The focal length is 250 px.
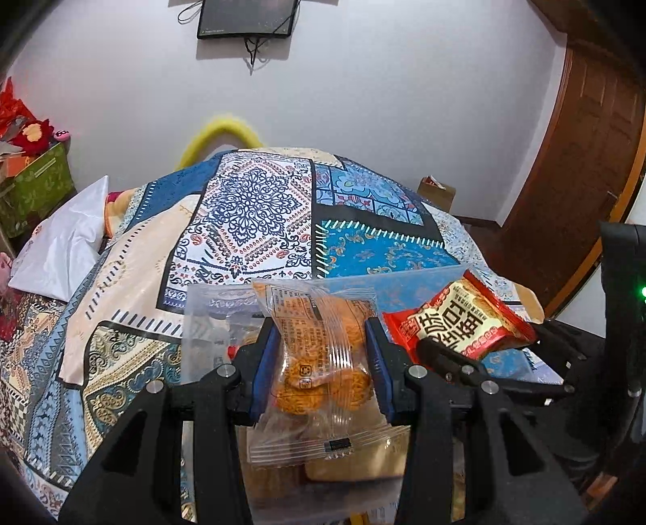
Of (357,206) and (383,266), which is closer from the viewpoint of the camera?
(383,266)

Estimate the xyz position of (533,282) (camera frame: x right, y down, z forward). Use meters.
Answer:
(1.645, 0.169, 1.418)

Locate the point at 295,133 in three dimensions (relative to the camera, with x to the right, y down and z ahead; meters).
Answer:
(-0.134, -0.613, 1.081)

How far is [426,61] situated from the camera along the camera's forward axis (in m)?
0.877

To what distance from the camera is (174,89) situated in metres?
0.768

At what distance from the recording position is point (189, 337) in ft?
0.433

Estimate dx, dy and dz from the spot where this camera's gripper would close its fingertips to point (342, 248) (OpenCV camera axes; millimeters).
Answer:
(24, -50, 183)

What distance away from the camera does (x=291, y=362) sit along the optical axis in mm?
100

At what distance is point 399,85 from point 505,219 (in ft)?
4.884

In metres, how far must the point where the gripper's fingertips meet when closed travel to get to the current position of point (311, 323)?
0.018

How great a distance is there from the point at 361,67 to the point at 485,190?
130.0 cm

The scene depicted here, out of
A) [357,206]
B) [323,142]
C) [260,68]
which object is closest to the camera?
[357,206]

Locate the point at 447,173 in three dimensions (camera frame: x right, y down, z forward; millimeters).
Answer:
(806, -571, 1401)

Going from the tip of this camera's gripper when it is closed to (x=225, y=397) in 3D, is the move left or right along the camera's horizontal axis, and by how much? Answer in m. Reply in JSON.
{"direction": "left", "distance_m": 0.030}

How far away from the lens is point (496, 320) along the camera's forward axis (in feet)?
0.424

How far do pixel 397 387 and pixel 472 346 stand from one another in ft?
0.287

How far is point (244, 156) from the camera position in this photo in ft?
1.294

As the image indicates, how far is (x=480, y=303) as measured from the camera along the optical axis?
144 mm

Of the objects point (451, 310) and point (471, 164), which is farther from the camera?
point (471, 164)

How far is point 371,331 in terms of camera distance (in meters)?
0.106

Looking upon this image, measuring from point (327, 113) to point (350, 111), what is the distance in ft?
0.382

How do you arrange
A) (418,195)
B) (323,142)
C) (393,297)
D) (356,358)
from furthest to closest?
(323,142) > (418,195) > (393,297) > (356,358)

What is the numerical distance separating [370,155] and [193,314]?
4.244 feet

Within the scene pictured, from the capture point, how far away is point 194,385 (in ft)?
0.225

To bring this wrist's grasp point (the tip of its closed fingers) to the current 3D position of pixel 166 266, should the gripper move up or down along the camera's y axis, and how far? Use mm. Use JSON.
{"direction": "up", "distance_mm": 29}

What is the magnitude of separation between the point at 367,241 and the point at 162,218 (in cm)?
29.9

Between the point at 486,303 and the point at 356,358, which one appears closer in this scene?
the point at 356,358
